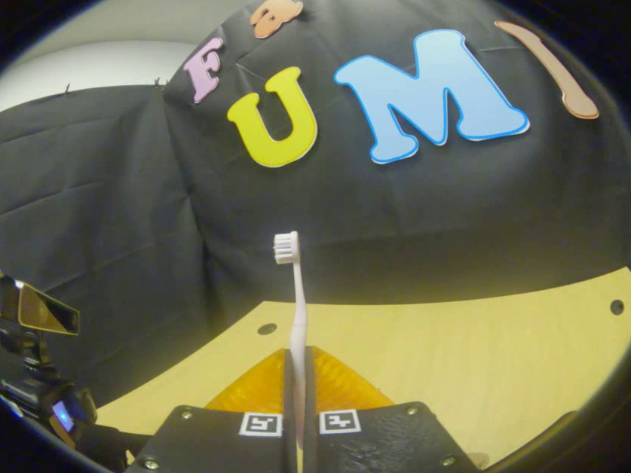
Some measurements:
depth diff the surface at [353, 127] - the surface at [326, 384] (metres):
0.414
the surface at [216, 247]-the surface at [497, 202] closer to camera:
surface at [497, 202]
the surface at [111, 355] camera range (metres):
0.514
